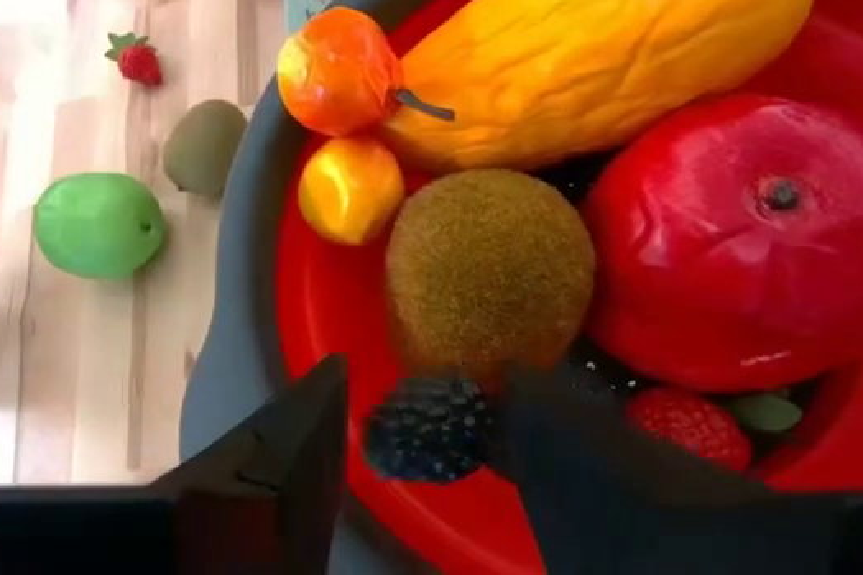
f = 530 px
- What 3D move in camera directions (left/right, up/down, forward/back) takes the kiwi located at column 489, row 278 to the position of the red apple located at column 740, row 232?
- Right: 5.4 cm, then up: 1.0 cm, then back: 0.8 cm
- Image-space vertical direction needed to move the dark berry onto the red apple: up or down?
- Up
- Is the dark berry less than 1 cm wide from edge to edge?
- No
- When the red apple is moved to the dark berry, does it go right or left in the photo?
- Left
